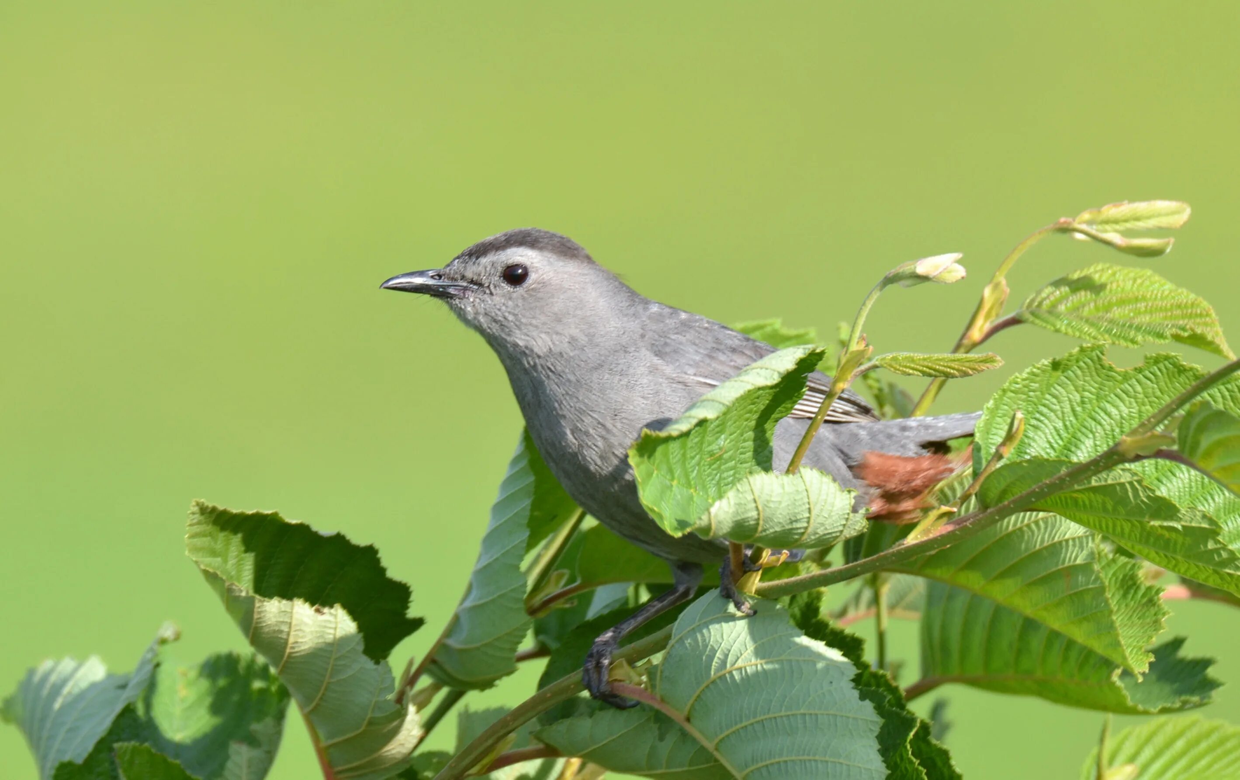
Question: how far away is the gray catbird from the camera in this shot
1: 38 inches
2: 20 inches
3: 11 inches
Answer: 2

